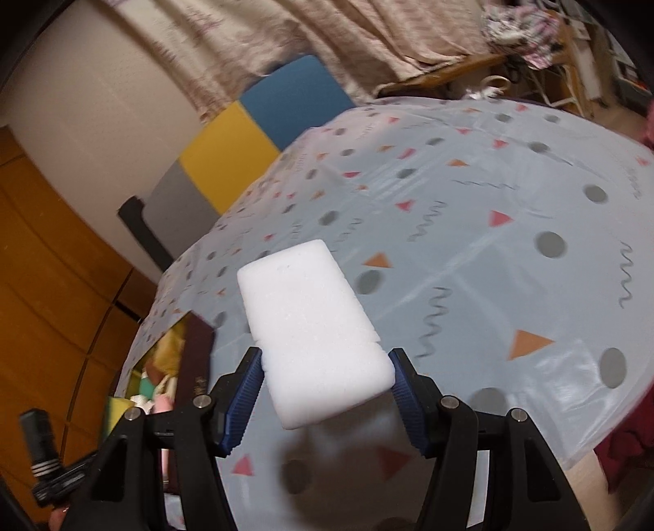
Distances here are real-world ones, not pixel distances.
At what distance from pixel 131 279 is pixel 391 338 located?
1749 millimetres

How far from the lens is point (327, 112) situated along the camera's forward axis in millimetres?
838

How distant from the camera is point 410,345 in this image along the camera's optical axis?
18.3cm

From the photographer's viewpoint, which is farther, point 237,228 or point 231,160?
point 231,160

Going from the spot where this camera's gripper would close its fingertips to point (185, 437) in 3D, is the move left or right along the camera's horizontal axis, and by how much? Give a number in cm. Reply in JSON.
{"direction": "left", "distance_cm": 4.2}

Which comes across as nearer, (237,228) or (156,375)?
(156,375)

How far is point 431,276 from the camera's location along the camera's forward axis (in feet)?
0.691

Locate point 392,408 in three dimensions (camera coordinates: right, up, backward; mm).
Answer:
(48, -87, -159)

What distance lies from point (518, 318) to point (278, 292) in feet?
0.535

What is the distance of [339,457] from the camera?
0.154 meters

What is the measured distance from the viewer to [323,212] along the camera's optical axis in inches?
15.98

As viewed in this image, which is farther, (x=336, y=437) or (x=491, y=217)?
(x=491, y=217)

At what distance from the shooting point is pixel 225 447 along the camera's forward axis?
61 mm

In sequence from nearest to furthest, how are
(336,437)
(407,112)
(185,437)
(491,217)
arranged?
(185,437) < (336,437) < (491,217) < (407,112)

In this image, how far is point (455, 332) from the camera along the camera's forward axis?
16.5 centimetres

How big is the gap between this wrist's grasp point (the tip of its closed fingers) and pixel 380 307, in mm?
108

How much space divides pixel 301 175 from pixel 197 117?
926 millimetres

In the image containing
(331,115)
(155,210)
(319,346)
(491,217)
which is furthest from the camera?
(155,210)

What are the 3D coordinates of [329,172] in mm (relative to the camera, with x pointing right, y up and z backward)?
(10, 234, -481)

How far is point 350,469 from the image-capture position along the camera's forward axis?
143 mm

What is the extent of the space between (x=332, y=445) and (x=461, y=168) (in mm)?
347

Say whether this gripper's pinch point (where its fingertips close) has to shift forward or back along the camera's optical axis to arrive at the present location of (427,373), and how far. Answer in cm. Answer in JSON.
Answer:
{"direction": "forward", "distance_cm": 3.2}

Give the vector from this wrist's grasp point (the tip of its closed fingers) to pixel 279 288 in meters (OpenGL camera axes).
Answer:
(-0.025, 0.035, -0.001)

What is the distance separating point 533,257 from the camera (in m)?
0.154

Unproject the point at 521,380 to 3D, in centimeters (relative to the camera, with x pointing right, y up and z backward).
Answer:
(12.4, -6.0, -11.4)

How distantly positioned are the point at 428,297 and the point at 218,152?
105.5cm

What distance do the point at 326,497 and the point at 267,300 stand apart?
0.152m
